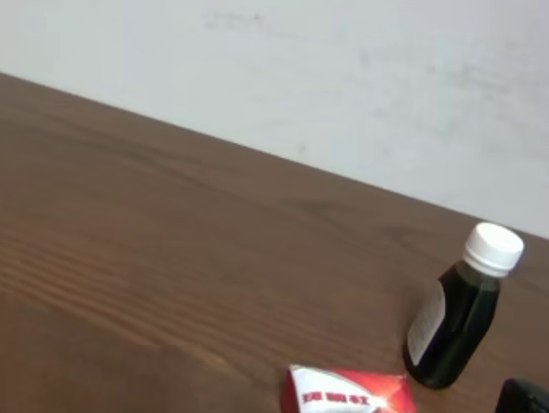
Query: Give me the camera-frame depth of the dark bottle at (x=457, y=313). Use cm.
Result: 32.8
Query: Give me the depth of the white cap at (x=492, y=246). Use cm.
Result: 30.8
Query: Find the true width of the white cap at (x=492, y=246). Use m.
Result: 0.029
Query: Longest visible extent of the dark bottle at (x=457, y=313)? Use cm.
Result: 11.6
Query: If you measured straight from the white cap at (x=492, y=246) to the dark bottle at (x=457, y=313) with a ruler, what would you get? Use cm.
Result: 4.9
